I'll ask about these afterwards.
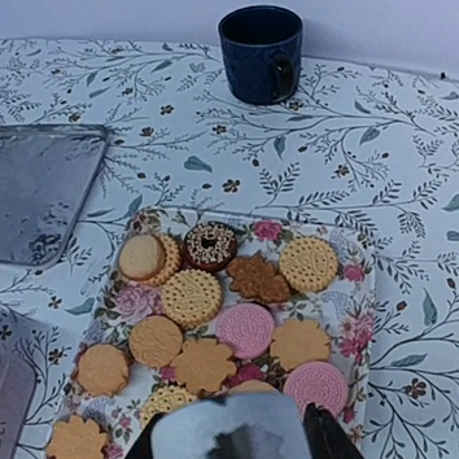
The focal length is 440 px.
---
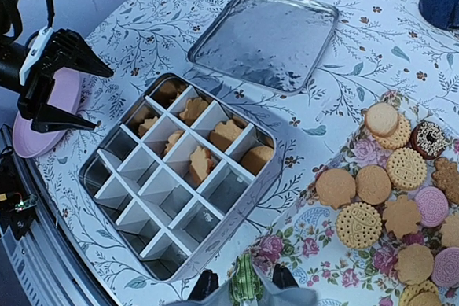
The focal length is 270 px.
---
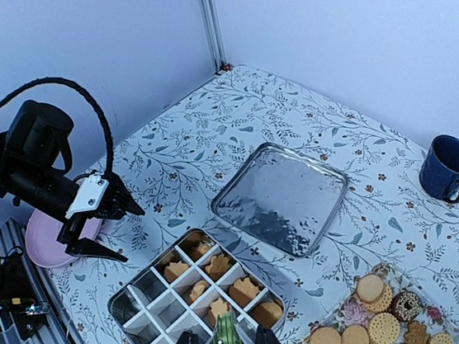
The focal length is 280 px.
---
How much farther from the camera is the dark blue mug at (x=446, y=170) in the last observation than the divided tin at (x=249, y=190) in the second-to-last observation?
4.4 inches
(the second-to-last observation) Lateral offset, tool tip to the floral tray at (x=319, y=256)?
right 3.0 inches
